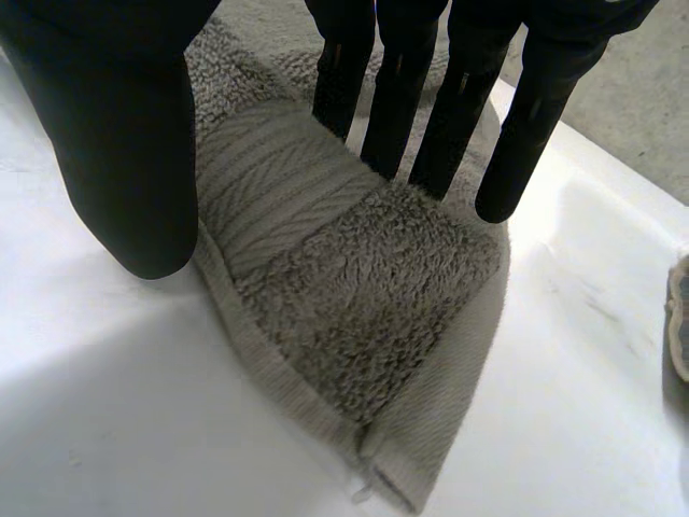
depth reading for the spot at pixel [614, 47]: 45.6 cm
